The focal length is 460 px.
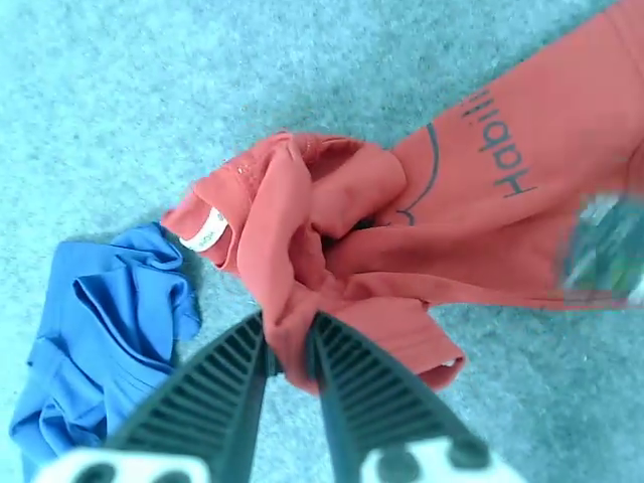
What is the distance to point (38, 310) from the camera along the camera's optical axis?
36.6cm

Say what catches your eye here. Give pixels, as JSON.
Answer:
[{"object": "crumpled red cotton shirt", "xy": [352, 232]}]

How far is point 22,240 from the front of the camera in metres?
0.362

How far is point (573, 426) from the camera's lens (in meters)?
0.264

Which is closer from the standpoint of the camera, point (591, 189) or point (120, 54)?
point (591, 189)

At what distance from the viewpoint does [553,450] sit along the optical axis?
26.8 centimetres

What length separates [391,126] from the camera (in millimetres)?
289

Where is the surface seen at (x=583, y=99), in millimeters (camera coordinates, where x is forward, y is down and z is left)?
(225, -68, -132)

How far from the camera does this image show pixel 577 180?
0.226m

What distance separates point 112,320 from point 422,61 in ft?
0.825

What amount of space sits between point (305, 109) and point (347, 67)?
1.45 inches

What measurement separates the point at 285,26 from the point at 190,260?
0.549ft

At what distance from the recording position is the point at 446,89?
280 mm

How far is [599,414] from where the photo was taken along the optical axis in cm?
26.1

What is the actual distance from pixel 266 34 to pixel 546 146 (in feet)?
0.608

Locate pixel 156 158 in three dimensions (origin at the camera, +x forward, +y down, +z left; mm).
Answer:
(335, -58, 115)
